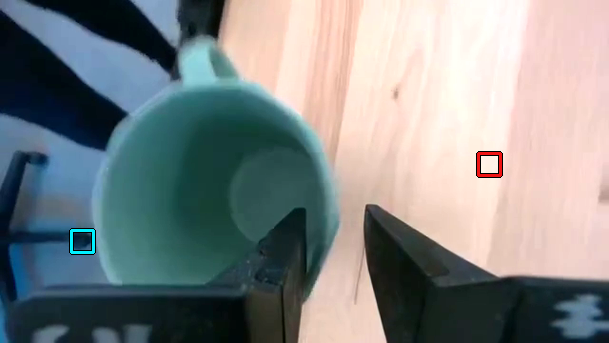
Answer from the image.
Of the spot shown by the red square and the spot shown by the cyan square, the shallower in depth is the spot shown by the red square.
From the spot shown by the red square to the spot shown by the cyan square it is 55.1 inches.
